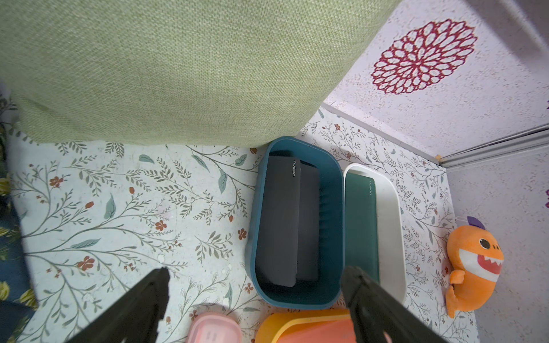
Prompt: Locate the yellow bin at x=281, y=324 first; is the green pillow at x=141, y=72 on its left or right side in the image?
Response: left

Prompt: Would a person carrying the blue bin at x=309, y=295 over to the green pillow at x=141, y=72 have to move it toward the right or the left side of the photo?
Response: left

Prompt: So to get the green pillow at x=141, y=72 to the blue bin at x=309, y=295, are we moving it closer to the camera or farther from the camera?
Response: farther

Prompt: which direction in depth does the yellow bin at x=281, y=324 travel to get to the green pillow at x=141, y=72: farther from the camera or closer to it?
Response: closer

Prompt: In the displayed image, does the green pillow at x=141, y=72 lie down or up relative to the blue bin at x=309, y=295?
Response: up

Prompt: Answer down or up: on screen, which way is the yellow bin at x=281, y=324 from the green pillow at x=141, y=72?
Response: down

